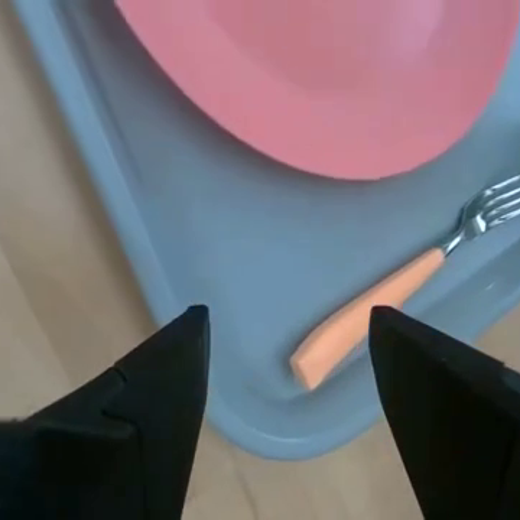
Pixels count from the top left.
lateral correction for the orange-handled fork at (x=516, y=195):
Right.
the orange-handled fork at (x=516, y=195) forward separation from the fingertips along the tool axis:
19.2 centimeters.
